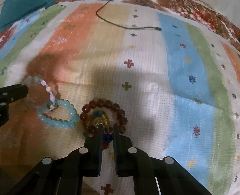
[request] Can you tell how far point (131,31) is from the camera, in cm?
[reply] 28.2
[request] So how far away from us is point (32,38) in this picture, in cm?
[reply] 26.2
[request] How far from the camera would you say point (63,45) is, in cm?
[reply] 24.7
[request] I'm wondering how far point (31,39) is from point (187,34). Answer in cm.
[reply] 52.4
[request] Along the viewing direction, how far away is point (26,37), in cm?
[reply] 26.8
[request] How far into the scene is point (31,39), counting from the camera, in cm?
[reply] 25.8
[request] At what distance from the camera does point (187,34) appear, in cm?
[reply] 31.9
